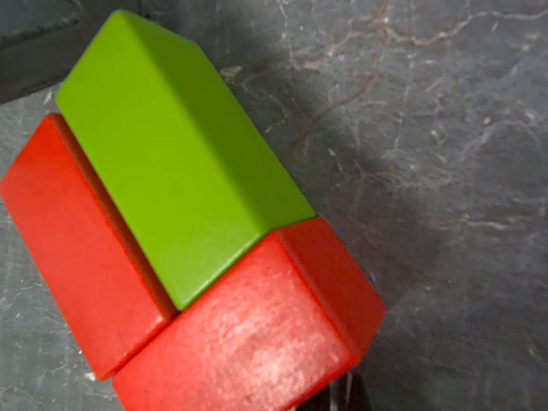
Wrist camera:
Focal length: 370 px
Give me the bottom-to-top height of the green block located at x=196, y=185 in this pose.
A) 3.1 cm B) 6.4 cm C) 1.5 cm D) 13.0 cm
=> A
